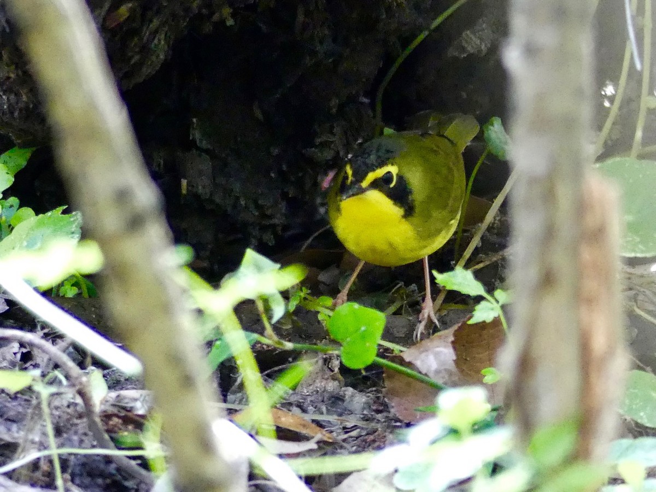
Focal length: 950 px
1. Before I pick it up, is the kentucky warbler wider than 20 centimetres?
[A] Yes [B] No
[B]
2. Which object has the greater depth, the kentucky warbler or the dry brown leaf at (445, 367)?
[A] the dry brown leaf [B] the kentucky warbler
[B]
